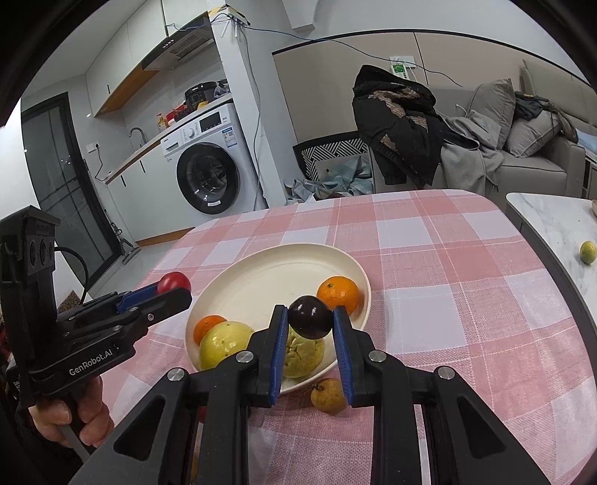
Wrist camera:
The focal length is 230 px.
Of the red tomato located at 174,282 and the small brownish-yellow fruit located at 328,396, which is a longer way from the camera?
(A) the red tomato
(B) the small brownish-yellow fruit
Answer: A
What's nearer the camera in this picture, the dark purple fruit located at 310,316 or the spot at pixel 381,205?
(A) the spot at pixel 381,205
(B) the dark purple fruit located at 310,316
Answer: B
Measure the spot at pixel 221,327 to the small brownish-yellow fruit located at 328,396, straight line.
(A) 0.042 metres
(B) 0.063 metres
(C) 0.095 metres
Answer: C
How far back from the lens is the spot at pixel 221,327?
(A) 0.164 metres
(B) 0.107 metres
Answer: A
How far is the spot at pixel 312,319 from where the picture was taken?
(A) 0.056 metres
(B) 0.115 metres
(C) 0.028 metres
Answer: B
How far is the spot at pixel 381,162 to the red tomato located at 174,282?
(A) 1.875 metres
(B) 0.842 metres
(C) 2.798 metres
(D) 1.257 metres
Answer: B
